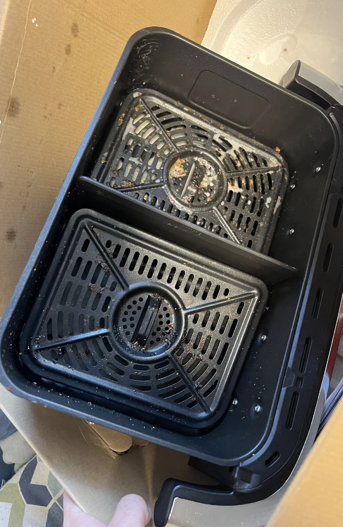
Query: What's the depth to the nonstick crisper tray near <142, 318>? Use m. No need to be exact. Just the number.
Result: 0.42
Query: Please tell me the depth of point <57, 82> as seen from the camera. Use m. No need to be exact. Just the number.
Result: 0.42
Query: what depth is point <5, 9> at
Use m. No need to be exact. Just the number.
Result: 0.36
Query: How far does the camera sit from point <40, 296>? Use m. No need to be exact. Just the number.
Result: 0.40
